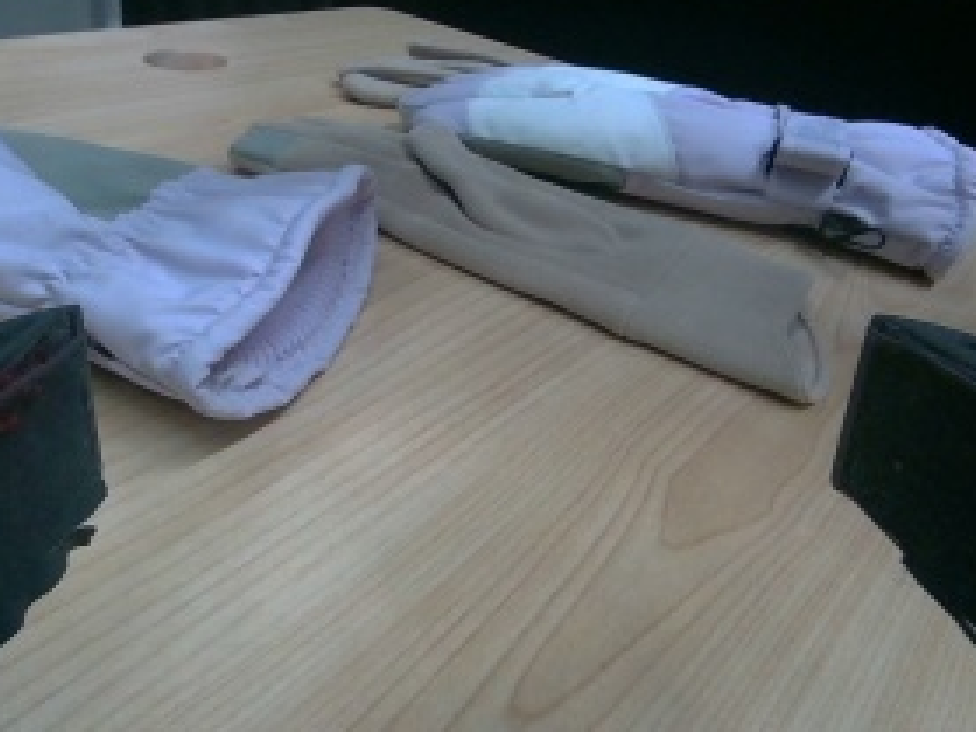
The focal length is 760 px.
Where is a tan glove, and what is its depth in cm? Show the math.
Pixel: (599, 243)
Edge pixels: (259, 126), (820, 342)
Span in the image = √((820 - 259)² + (342 - 126)²) = 601 px
True span ≈ 23.5 cm
Depth = focal length × true span / span in the image = 760 × 23.5 / 601 = 29.7 cm
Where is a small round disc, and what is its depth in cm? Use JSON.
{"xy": [183, 61], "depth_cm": 46.4}
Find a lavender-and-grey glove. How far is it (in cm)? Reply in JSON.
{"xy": [89, 243], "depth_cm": 20.0}
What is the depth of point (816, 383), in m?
0.236
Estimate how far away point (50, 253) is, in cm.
19.5
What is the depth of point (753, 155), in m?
0.319
